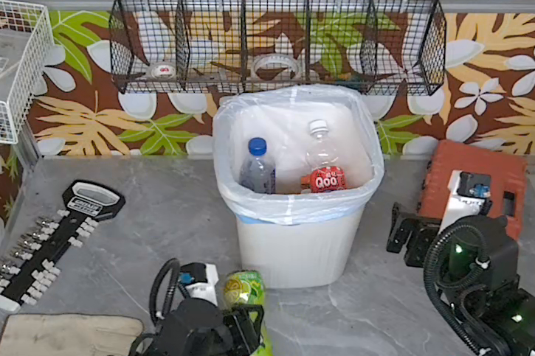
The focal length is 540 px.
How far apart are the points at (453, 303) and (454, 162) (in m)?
0.598
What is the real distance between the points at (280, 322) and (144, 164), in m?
0.485
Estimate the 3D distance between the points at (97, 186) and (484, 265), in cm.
83.9
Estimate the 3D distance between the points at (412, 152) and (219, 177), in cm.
60.6
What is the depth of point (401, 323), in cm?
97.6
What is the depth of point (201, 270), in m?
0.766
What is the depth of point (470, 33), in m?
1.012
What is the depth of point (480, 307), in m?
0.603
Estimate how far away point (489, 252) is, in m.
0.565
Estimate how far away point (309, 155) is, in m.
0.945
